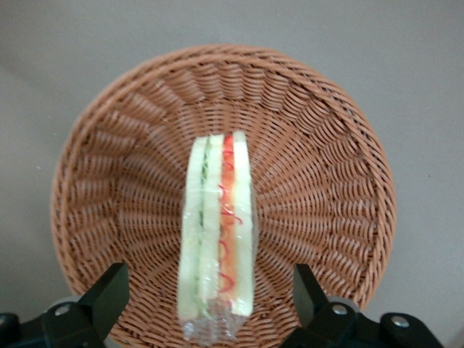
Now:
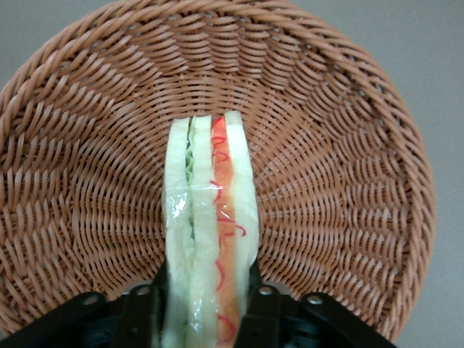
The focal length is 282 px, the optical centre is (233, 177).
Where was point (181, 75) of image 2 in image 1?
[200, 103]
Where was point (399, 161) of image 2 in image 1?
[367, 164]
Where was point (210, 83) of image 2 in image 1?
[222, 108]
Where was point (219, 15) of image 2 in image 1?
[228, 63]
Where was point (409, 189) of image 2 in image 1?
[375, 185]
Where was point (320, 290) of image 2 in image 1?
[314, 267]
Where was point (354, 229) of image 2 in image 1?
[339, 217]
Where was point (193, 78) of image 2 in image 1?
[208, 105]
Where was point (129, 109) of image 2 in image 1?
[160, 131]
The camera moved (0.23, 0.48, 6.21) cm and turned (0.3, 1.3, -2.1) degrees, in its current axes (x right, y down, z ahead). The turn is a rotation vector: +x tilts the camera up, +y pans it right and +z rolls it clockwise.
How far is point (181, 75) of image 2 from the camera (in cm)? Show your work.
Match in image 1: (200, 103)
Lens distortion: small
Without the rotation = (200, 103) rotated by (-0.3, -1.3, 2.1) degrees = (196, 103)
Parallax in y = 103 - 75 = 28 px
Pixels from centre = 103 - 177 = -74 px
Depth = (focal length * move down - pixels from centre * move ahead) / parallax = (282 * 0.48 - (-74) * 6.21) / 28 = (135.36 - (-459.54)) / 28 = 594.9 / 28 = 21.2 cm
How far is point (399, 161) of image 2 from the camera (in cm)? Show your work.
Match in image 1: (367, 164)
Lens distortion: small
Without the rotation = (367, 164) rotated by (-0.3, -1.3, 2.1) degrees = (360, 170)
Parallax in x = 360 - 399 = -39 px
Pixels from centre = 360 - 233 = 127 px
Depth = (focal length * move right - pixels from centre * move ahead) / parallax = (282 * 0.23 - 127 * 6.21) / (-39) = (64.86 - 788.67) / (-39) = -723.81 / (-39) = 18.6 cm
